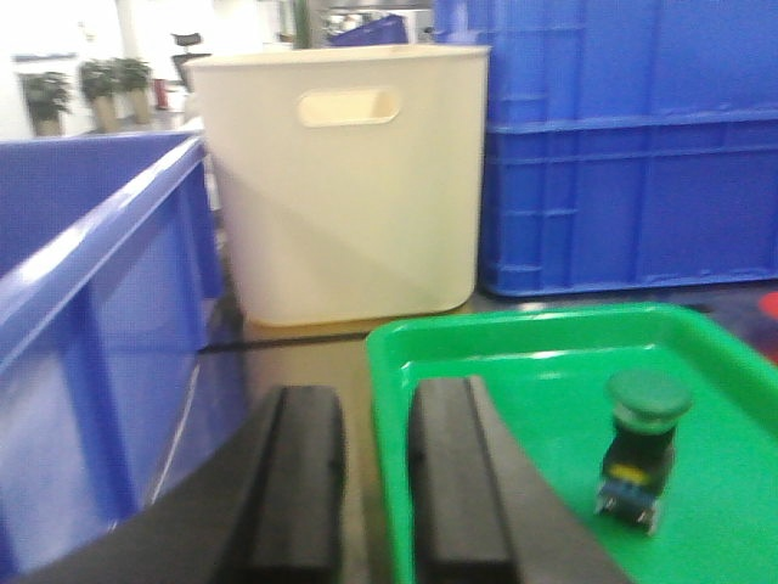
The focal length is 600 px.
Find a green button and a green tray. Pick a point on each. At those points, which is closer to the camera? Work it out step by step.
Green button: at (649, 398), depth ≈ 28.0 cm
Green tray: at (547, 364), depth ≈ 45.7 cm
Compare the depths: 28.0 < 45.7
Closer to the camera: green button
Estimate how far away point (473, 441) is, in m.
0.087
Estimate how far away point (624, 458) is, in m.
0.292
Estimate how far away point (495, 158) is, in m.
0.531
